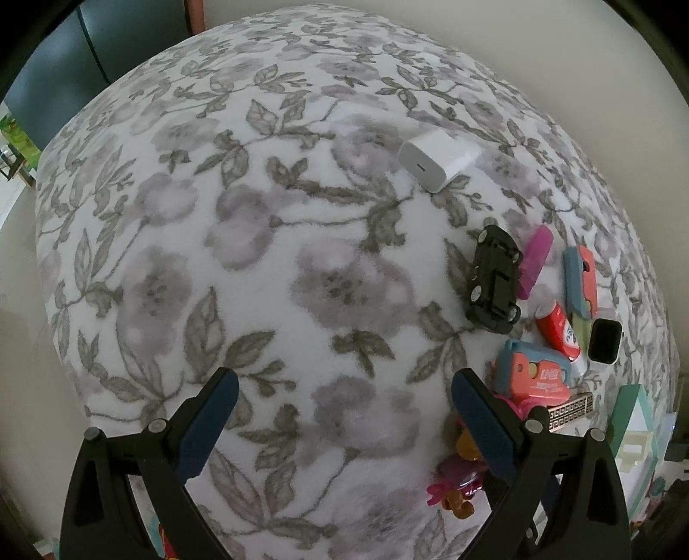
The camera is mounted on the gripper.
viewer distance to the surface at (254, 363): 13.8 cm
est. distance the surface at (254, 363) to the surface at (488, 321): 13.4 cm
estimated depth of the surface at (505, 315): 13.4 cm
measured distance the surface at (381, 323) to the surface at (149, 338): 14.5 cm
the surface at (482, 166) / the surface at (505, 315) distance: 14.4 cm
